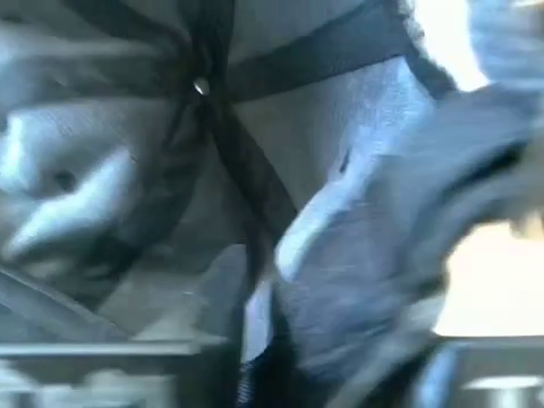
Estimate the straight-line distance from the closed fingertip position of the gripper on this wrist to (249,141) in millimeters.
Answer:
70

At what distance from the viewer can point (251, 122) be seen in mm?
163

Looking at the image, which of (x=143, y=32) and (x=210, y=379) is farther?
(x=143, y=32)

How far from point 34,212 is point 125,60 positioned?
0.07 metres

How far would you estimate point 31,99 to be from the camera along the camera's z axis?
13.7 cm

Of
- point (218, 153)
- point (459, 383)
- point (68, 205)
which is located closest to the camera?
point (459, 383)

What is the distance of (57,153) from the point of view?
13.9 centimetres

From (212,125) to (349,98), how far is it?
2.38 inches

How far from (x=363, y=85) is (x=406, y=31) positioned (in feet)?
0.10

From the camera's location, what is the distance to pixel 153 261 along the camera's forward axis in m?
0.15

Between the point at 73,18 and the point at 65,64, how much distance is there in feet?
0.07

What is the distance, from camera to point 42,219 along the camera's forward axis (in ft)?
0.46

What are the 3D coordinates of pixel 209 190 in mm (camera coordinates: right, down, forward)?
(-28, -6, 158)

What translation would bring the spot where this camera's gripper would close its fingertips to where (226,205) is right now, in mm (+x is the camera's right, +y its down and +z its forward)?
(-19, -18, 48)

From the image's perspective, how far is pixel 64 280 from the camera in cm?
14.1

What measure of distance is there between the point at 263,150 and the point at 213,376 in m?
0.12

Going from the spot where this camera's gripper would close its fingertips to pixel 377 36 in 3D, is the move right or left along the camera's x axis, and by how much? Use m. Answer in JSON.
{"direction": "right", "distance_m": 0.046}

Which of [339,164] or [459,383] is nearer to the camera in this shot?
[459,383]

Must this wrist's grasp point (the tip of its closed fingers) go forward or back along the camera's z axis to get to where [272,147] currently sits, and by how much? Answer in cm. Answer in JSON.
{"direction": "forward", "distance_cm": 5.1}

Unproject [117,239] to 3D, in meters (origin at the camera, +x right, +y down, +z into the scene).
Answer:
(-0.063, 0.015, 0.145)

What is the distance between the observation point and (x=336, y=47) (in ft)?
0.54

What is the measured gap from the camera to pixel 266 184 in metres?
0.16

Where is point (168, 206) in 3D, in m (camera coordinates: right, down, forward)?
(-0.044, 0.001, 0.153)

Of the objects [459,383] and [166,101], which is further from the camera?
[166,101]

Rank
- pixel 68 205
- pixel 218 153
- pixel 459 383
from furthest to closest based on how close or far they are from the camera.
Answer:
pixel 218 153 → pixel 68 205 → pixel 459 383

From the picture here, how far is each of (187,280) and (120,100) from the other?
8.0 cm

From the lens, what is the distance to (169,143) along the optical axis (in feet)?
0.51
